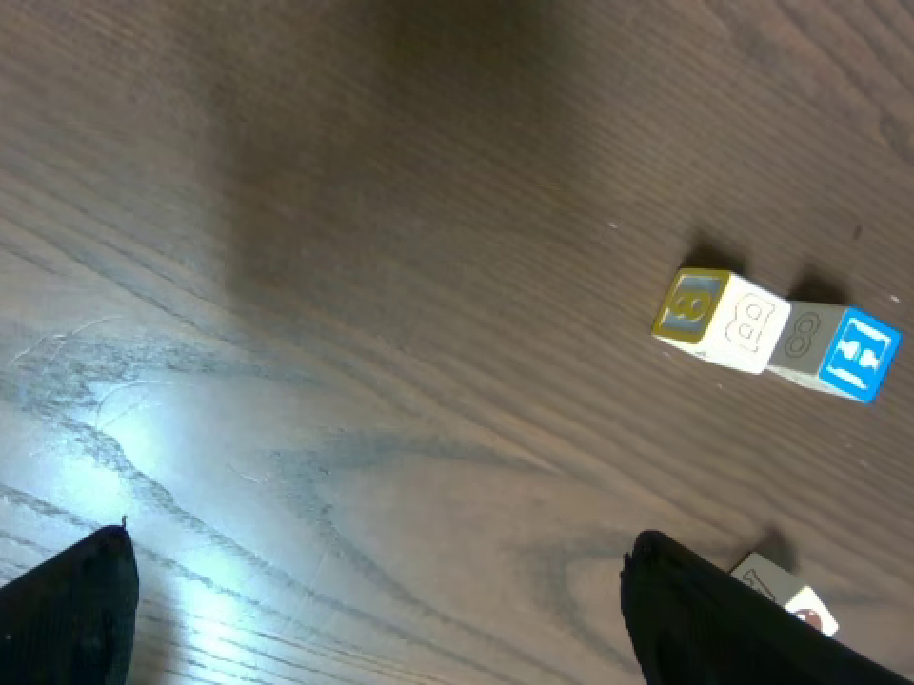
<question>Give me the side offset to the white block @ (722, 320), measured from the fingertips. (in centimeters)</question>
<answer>Right by 12.4 centimetres</answer>
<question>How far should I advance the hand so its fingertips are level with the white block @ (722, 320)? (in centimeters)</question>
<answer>Approx. 13.3 centimetres</answer>
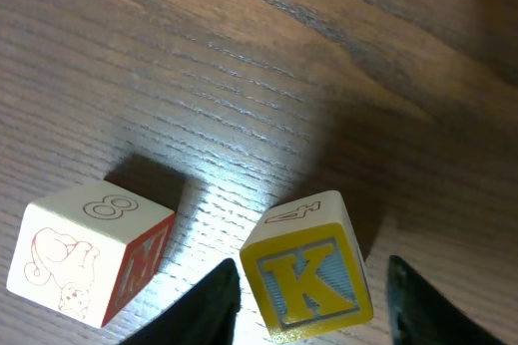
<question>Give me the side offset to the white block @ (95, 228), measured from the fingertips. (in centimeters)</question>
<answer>Left by 5.8 centimetres</answer>
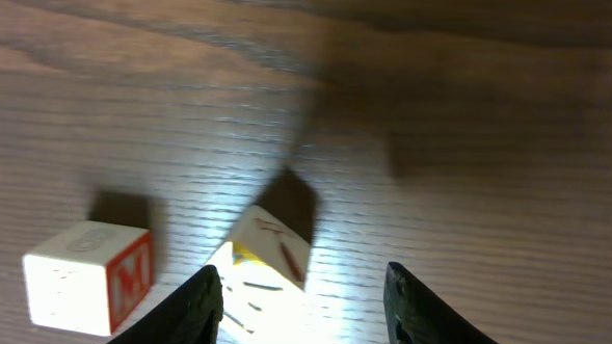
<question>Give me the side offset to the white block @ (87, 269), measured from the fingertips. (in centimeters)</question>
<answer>Left by 7.1 centimetres</answer>
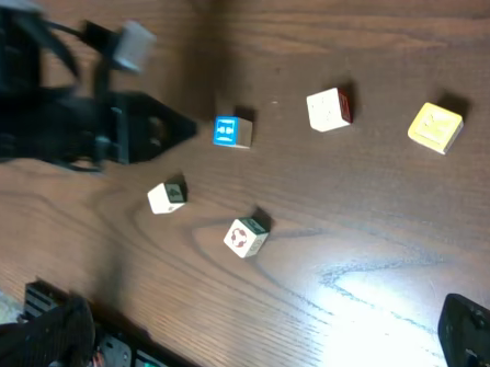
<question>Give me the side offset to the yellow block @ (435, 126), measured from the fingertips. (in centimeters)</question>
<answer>Right by 13.7 centimetres</answer>
